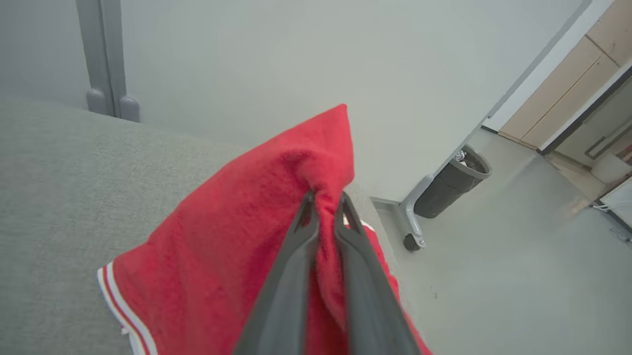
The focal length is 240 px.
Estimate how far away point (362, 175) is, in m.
0.86
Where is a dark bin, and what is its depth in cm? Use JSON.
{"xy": [457, 179], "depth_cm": 100.7}
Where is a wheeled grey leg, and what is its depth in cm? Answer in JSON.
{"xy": [407, 205], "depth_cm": 97.4}
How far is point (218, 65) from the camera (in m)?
0.55
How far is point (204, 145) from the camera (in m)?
0.36
